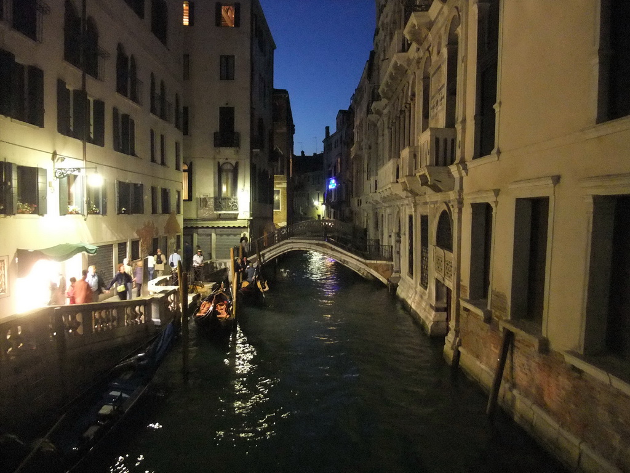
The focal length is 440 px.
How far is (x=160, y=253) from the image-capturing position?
15133mm

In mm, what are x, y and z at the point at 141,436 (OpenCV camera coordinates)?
(-2779, 3203, 7121)

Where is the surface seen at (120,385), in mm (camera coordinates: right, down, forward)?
(-3352, 2576, 7664)

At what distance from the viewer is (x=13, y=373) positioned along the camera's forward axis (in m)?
6.38

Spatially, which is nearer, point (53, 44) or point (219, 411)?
point (219, 411)

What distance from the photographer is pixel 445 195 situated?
9977mm

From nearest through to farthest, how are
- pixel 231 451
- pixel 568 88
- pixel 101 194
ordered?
pixel 568 88 → pixel 231 451 → pixel 101 194

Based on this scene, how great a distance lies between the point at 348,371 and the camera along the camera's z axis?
9.90 meters

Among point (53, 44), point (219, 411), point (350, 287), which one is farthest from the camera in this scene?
point (350, 287)

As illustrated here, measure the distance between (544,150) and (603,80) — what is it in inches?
45.4

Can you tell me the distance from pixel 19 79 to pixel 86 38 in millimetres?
3089

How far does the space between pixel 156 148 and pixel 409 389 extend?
12.7m

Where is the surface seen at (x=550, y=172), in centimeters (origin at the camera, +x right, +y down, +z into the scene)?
(299, -81, 563)

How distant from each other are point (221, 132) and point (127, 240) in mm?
9613

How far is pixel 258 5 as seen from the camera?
23047mm

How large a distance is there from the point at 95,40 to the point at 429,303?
11336mm

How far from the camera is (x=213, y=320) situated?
12.7m

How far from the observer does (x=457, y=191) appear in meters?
8.87

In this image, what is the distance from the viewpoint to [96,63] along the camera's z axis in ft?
38.9

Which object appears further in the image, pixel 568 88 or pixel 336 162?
pixel 336 162

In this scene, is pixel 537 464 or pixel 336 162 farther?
pixel 336 162

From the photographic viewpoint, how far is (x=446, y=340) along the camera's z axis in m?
9.76

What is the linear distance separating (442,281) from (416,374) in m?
2.27
